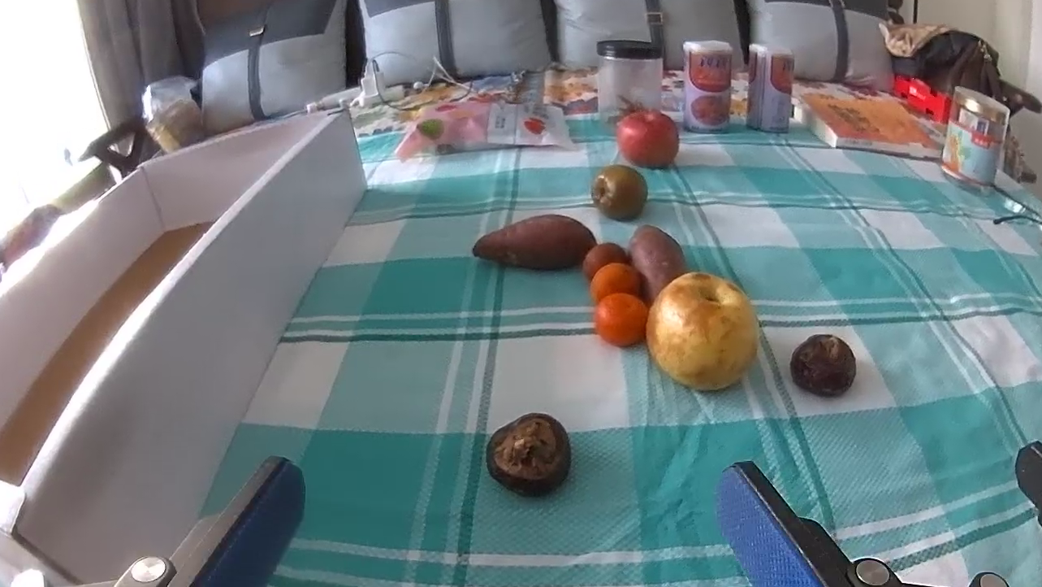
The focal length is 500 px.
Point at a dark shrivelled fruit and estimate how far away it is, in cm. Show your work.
Position in the image: (529, 454)
Endpoints: (486, 454), (571, 454)
Apparent size = 571 − 486 = 85 px
Real size ≈ 3.8 cm
Distance = focal length × real size ÷ apparent size = 500 × 3.8 ÷ 85 = 22.4 cm
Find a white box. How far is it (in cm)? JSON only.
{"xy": [187, 302], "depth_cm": 23.1}
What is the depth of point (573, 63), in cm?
124.5
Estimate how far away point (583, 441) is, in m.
0.243
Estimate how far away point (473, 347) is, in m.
0.308
